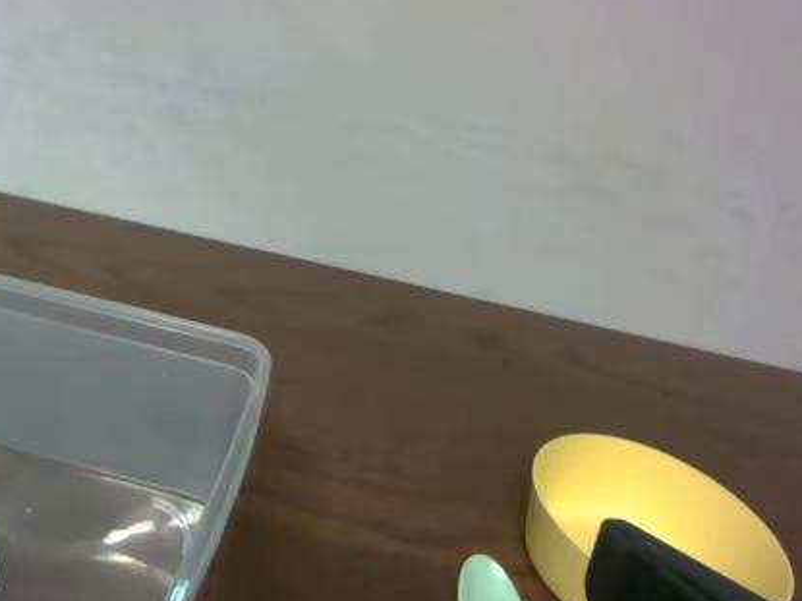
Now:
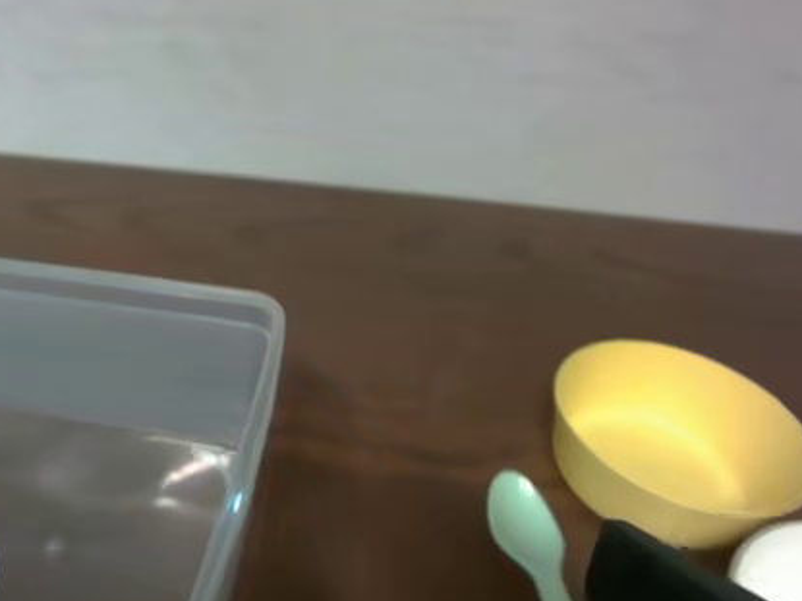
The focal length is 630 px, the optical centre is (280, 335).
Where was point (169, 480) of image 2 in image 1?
[122, 530]
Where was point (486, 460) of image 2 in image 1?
[457, 543]
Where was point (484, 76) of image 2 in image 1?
[474, 175]
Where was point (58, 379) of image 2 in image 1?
[19, 408]
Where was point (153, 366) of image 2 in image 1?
[124, 403]
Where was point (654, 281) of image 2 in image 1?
[624, 387]
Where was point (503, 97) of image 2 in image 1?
[490, 197]
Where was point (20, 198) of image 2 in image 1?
[3, 232]
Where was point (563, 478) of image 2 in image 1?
[534, 568]
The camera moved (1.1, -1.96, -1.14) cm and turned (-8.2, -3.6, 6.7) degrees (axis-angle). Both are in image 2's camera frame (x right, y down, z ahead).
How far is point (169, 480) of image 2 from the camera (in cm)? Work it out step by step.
In image 1: (122, 530)
Lens distortion: small
With the camera's turn undone = (122, 530) rotated by (8.2, 3.6, -6.7) degrees = (186, 447)
Shift in y = 447 - 480 = -33 px
Pixels from centre = 447 - 335 = 112 px
Depth = (focal length * move down - pixels from centre * move ahead) / shift = (630 * (-1.96) - 112 * (-1.14)) / (-33) = (-1234.8 - (-127.68)) / (-33) = -1107.12 / (-33) = 33.5 cm
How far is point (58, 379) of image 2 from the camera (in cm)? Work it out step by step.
In image 1: (19, 408)
Lens distortion: small
With the camera's turn undone = (19, 408) rotated by (8.2, 3.6, -6.7) degrees = (71, 344)
Shift in y = 344 - 379 = -35 px
Pixels from centre = 344 - 335 = 9 px
Depth = (focal length * move down - pixels from centre * move ahead) / shift = (630 * (-1.96) - 9 * (-1.14)) / (-35) = (-1234.8 - (-10.26)) / (-35) = -1224.54 / (-35) = 35.0 cm
